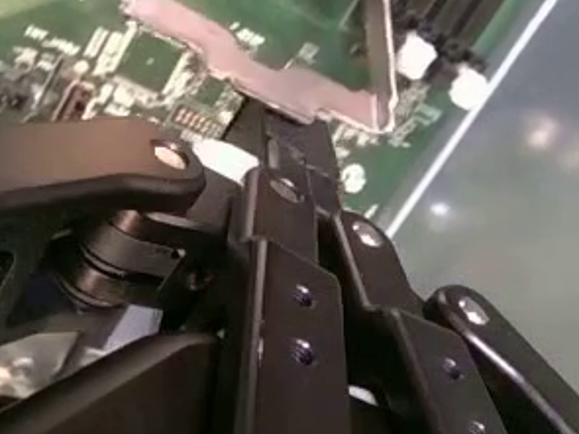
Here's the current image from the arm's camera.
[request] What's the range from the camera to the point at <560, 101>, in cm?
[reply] about 20.2 cm
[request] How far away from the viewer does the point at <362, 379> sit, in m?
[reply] about 0.105 m
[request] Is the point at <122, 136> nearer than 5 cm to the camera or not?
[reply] no
